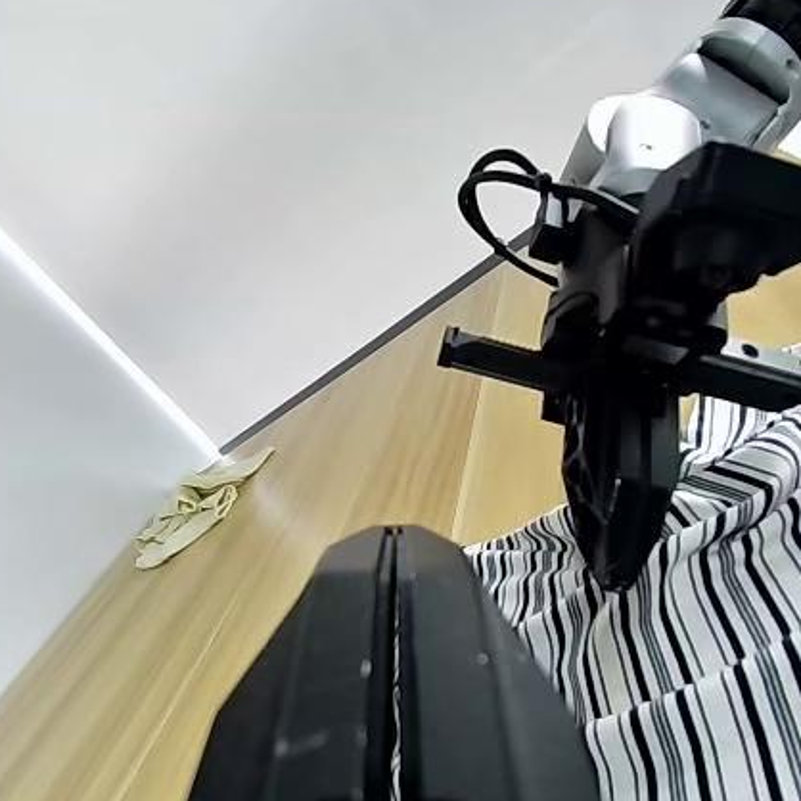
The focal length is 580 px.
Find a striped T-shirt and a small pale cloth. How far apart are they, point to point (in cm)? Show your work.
Striped T-shirt: pixel (778, 698), depth ≈ 19.0 cm
Small pale cloth: pixel (204, 501), depth ≈ 84.0 cm
Difference in the image plane ≈ 39.5 cm
Depth difference = 84.0 − 19.0 = 65.0 cm
Straight-line distance = √(difference in the image plane² + depth difference²) = √(39.5² + 65.0²) = 76.1 cm
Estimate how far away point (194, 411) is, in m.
1.07
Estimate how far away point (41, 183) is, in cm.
87.8
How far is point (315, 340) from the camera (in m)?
0.97
